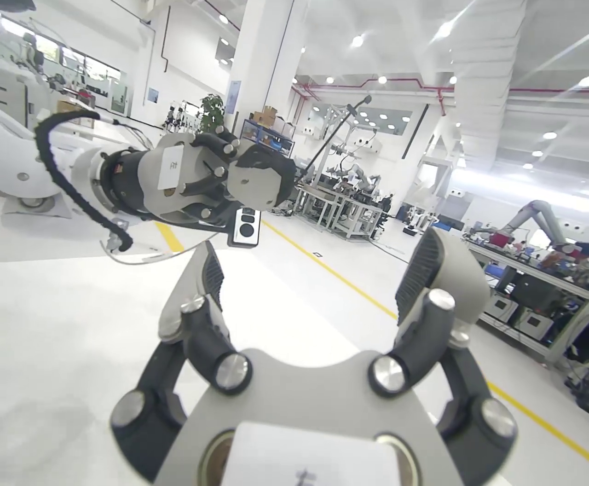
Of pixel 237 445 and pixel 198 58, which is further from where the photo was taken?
pixel 198 58

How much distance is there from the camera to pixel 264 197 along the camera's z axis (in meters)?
0.161

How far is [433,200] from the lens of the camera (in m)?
5.998

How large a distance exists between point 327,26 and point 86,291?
21.363 feet

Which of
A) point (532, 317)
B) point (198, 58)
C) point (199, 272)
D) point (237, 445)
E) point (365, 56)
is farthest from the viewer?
point (198, 58)

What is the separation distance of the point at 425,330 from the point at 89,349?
464mm

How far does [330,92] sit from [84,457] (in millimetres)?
7849

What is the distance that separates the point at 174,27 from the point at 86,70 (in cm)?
231.0

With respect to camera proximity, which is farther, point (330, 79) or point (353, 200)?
point (330, 79)

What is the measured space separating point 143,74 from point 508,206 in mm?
9839

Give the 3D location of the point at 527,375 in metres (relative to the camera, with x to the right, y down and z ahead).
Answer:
(1.961, 1.355, 1.863)

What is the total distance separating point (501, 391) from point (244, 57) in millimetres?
6199

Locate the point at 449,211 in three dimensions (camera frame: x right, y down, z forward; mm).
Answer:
(3965, -444, 5903)

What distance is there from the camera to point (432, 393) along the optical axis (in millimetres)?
1284

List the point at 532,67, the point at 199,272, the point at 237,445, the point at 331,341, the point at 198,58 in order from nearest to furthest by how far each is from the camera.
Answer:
the point at 237,445
the point at 199,272
the point at 331,341
the point at 532,67
the point at 198,58

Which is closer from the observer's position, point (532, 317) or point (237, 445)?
point (237, 445)

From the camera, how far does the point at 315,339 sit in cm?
49.5

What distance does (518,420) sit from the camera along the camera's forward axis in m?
1.316

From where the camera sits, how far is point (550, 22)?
297.9cm

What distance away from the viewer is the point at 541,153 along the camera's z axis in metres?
5.012

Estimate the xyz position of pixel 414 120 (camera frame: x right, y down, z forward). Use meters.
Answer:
(3.015, -3.155, 6.028)

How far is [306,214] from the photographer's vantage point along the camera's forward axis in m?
4.504

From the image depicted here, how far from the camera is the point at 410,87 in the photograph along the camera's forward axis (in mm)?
5646
